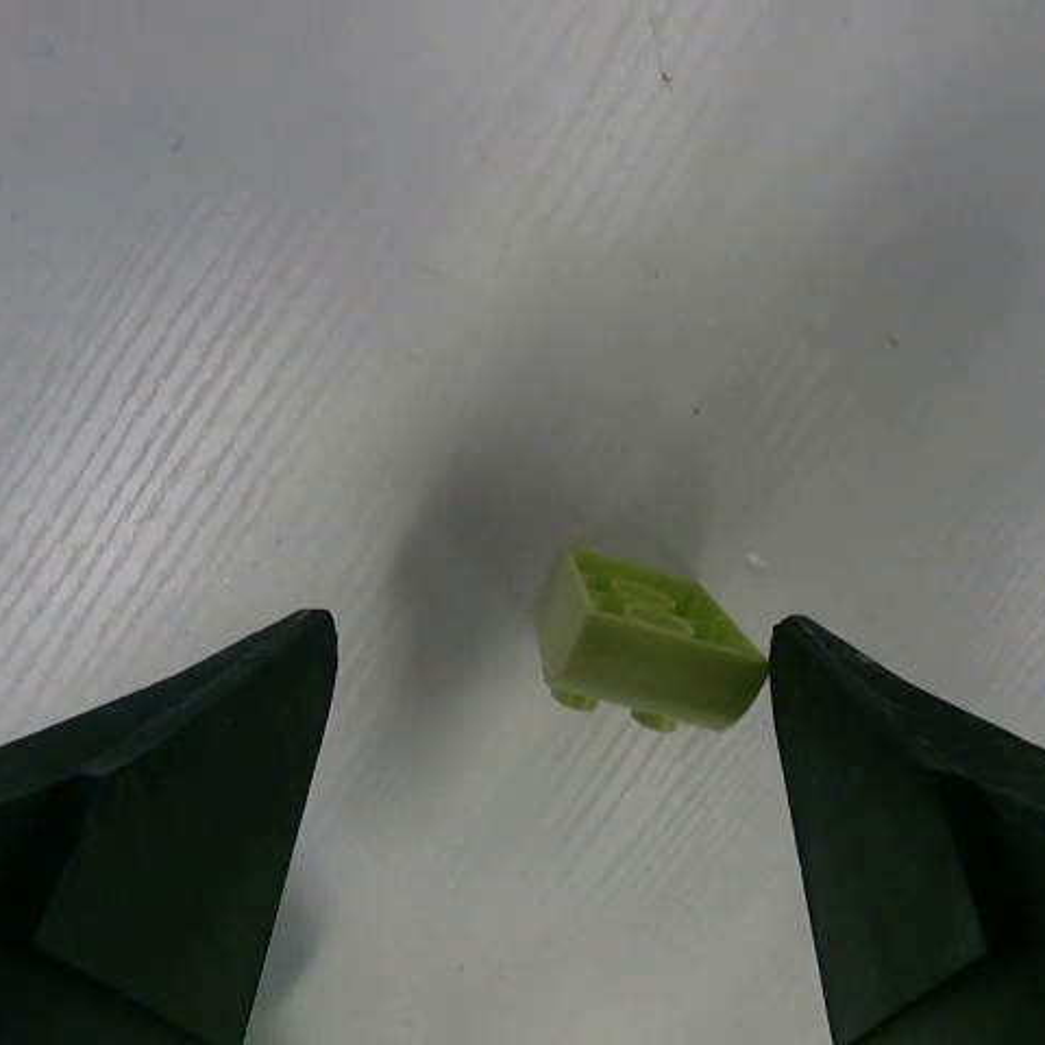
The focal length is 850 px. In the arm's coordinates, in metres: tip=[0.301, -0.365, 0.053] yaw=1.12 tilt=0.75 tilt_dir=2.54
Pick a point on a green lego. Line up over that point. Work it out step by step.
Green lego: pixel (636, 636)
Where the gripper would land: (545, 632)
Offset right in the image ≈ 0.013 m
Offset up in the image ≈ 0.002 m
Image right, in the arm's axes = (cos(yaw), sin(yaw)) = (cos(1.12), sin(1.12)) = (0.436, 0.900)
Image up, in the arm's axes = (-sin(yaw), cos(yaw)) = (-0.900, 0.436)
Move = offset right × image right + offset up × image up = 0.013 × (0.436, 0.900) + 0.002 × (-0.900, 0.436) = (0.004, 0.013) m
Goal = tip + move = (0.301, -0.365) + (0.004, 0.013) = (0.305, -0.352) m
Distance to move = √(0.004² + 0.013²) = 0.014 m
Lined up to begin with (within 0.02 m)? 0.014 < 0.02, so yes
